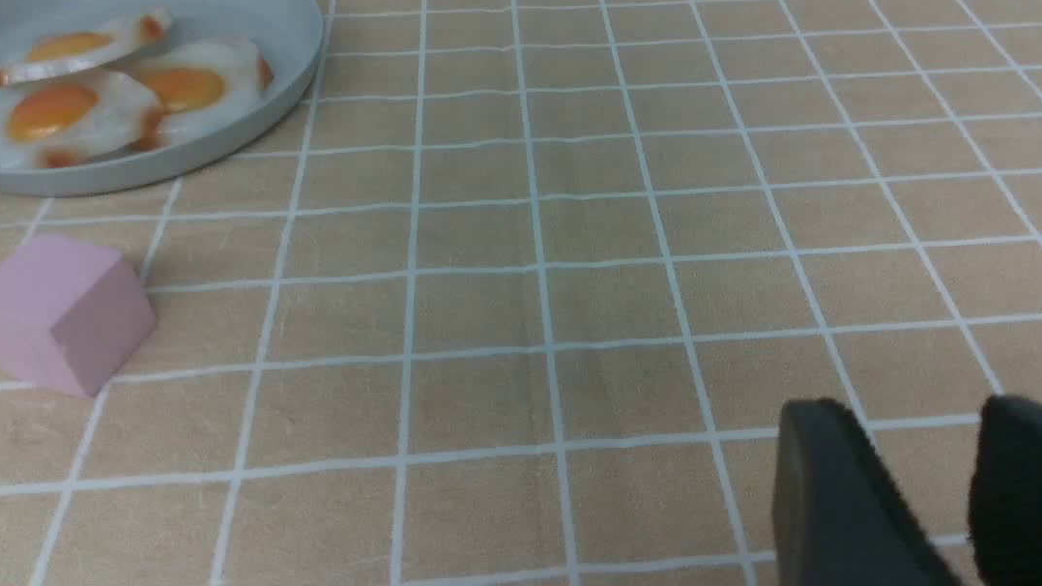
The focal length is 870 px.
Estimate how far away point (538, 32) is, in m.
0.444
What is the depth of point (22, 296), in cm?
26.4
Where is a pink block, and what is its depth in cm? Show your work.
Pixel: (59, 308)
Opposite edges: (6, 371), (120, 253)
Size in pixels = √((120 - 6)² + (371 - 253)²) = 164 px
Real size ≈ 5.3 cm
Depth = focal length × real size / size in pixels = 870 × 5.3 / 164 = 28.1 cm
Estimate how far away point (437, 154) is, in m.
0.370
